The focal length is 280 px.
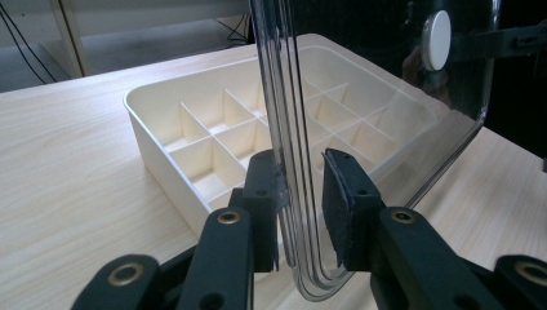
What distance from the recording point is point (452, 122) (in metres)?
0.26

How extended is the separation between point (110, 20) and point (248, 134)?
1.37 metres

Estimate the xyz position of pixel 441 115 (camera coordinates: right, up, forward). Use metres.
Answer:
(0.148, 0.035, 0.244)

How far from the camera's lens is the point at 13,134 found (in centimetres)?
28.9

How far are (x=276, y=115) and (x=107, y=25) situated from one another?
5.122 feet

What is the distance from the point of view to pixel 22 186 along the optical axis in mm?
251

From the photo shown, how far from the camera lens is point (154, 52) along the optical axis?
1709 mm

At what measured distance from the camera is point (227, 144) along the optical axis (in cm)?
29.5

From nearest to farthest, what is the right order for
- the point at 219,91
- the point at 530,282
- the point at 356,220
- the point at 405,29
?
the point at 530,282 < the point at 356,220 < the point at 405,29 < the point at 219,91

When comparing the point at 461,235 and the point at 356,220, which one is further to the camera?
the point at 461,235

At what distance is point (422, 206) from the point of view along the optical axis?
0.33 metres

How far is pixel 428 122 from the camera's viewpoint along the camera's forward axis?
0.753 ft

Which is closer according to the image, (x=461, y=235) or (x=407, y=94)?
(x=407, y=94)

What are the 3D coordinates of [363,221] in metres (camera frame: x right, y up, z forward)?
(0.025, -0.019, 0.078)

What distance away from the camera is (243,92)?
35.4 centimetres

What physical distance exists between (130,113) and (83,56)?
4.501ft

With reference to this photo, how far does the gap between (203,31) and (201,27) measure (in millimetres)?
66

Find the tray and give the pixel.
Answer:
(213, 129)
